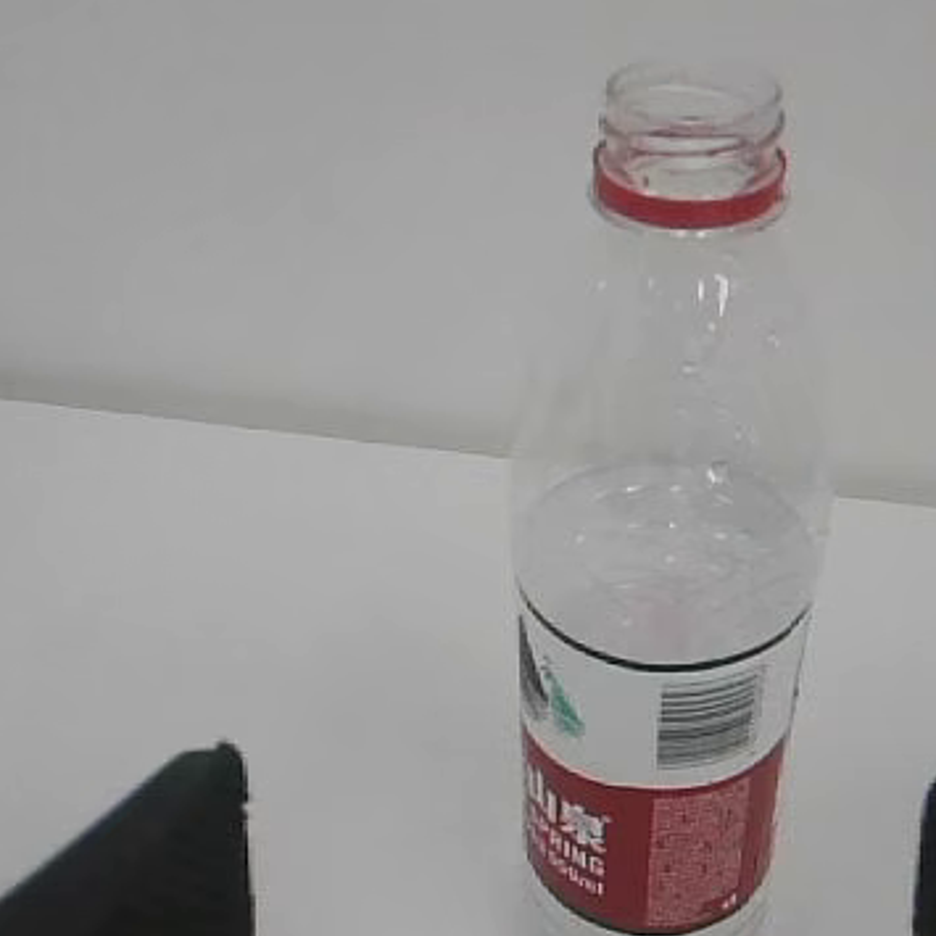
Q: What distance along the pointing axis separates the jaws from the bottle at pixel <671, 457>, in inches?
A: about 4.5 inches
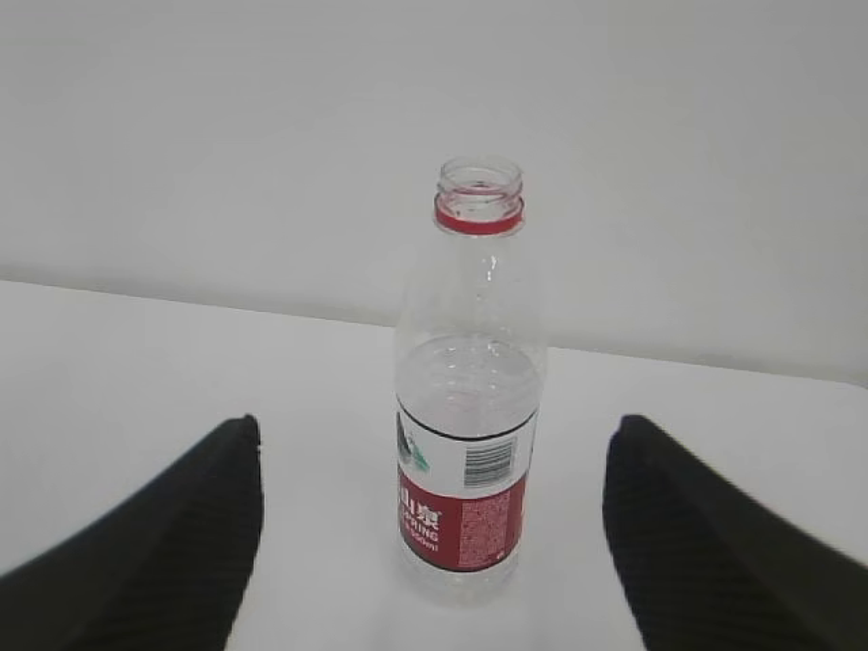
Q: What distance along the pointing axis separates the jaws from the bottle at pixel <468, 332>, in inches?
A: about 4.8 inches
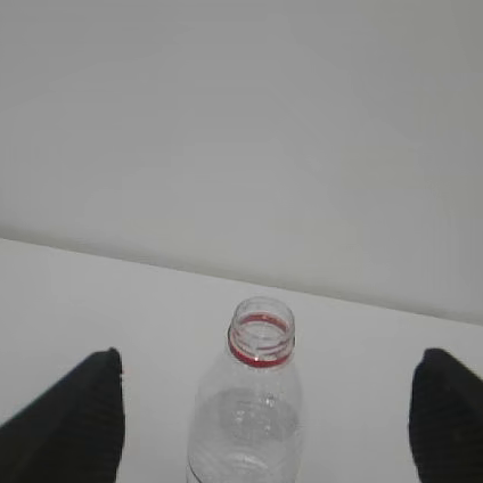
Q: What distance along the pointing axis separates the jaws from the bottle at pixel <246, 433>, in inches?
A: about 4.8 inches
